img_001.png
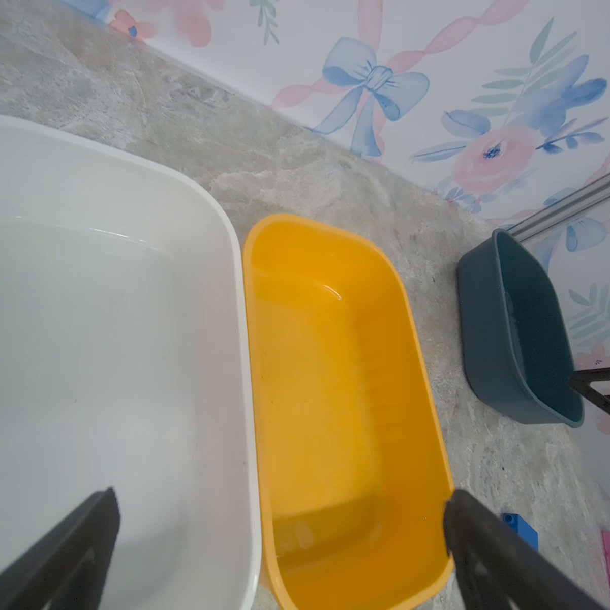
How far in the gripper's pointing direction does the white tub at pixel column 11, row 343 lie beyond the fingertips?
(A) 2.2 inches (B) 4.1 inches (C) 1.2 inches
B
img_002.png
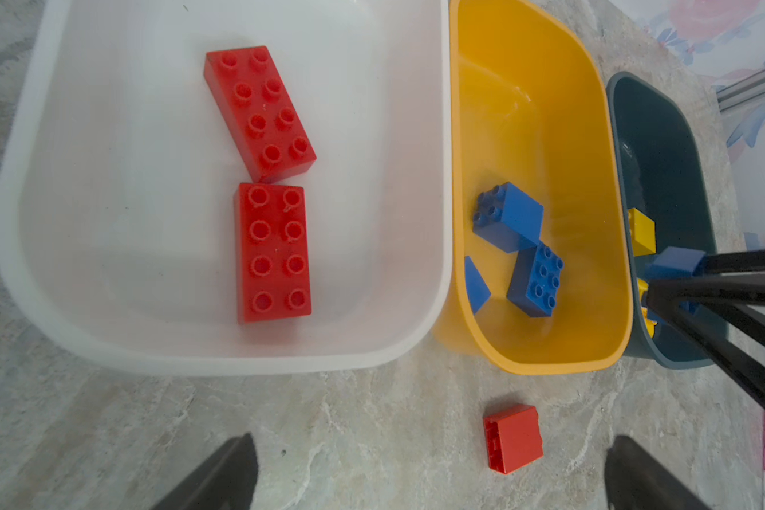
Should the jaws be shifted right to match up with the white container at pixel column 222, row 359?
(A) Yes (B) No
B
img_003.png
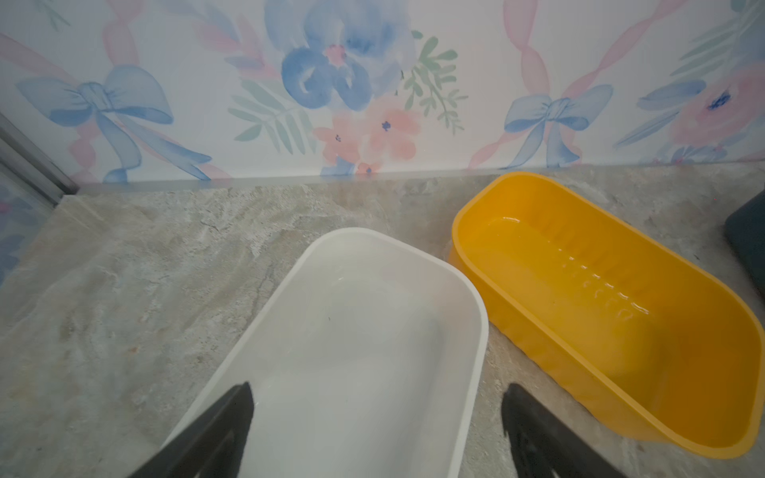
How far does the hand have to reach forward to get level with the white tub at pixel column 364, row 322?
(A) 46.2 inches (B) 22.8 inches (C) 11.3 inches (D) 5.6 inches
D
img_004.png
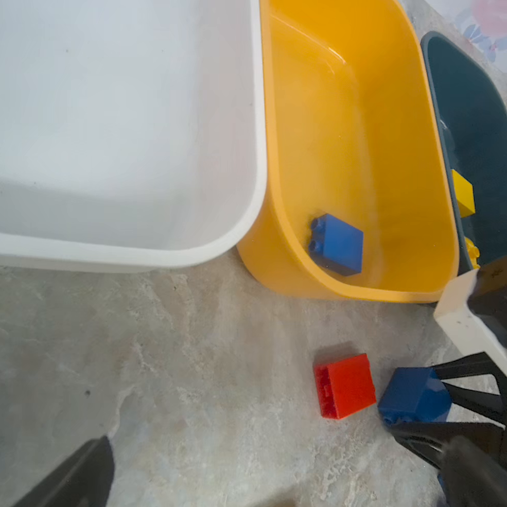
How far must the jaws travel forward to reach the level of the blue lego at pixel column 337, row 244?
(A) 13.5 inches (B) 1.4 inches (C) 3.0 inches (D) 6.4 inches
D
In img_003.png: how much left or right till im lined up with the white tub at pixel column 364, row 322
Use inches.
0.4 inches to the left
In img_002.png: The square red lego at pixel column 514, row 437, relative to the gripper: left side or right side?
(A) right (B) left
A
